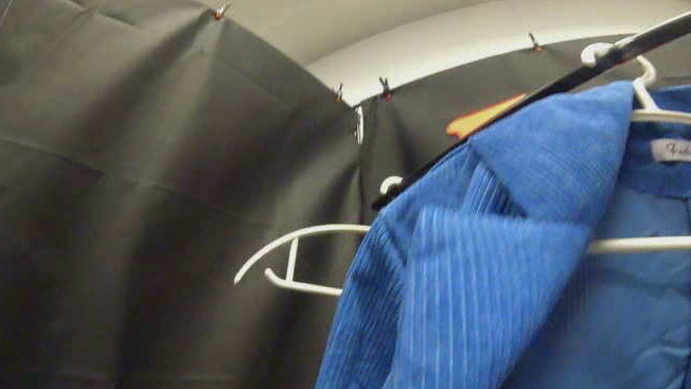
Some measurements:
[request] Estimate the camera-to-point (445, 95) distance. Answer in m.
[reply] Point (445, 95) sits about 0.965 meters away.
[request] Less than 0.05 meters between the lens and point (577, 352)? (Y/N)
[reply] N
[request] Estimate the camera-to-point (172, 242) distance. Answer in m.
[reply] Its depth is about 0.546 meters.
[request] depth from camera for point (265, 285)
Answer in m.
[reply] Point (265, 285) sits about 0.670 meters away.
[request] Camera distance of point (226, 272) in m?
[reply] 0.613 meters.
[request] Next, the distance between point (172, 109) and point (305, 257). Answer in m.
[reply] It's about 0.483 meters.
